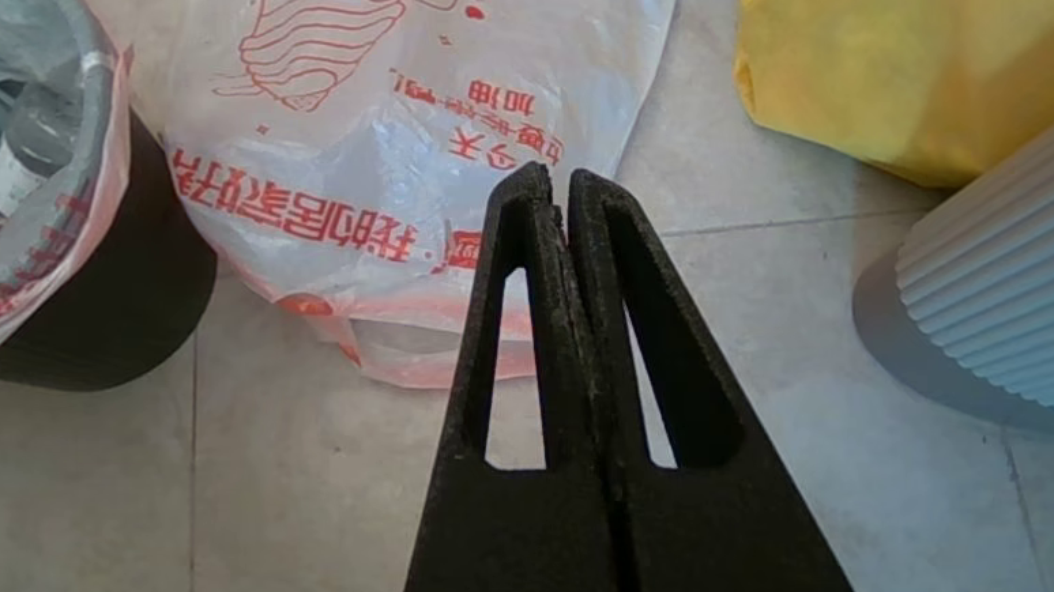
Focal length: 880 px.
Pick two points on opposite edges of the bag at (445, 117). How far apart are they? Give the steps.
True span ~ 36.2 cm
Endpoints: (176, 50), (616, 160)
Span in the image = sqrt((616 - 176)**2 + (160 - 50)**2) = 454 px
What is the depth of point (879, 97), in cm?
54.5
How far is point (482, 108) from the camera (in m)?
0.591
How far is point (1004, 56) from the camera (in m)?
0.427
